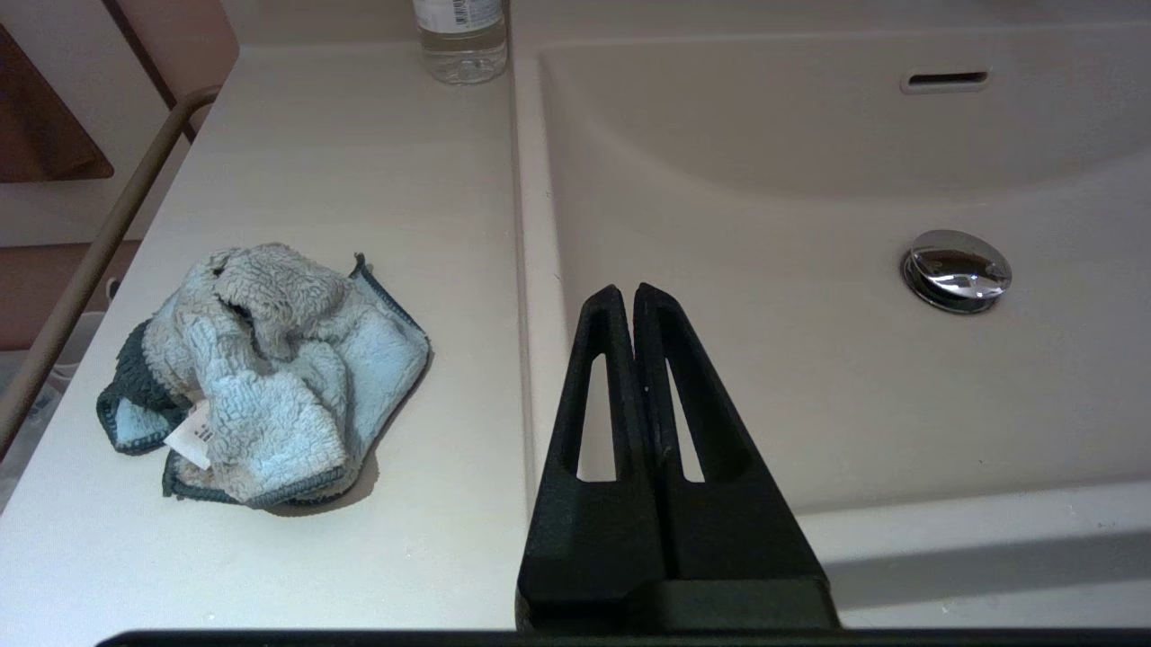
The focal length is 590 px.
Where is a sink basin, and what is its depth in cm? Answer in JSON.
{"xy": [765, 360], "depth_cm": 33.8}
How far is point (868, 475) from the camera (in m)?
0.292
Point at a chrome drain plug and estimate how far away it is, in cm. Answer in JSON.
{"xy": [956, 270], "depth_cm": 38.5}
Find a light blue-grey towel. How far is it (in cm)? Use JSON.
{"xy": [261, 373], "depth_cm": 23.5}
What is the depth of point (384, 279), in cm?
33.3
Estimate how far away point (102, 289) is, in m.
0.382
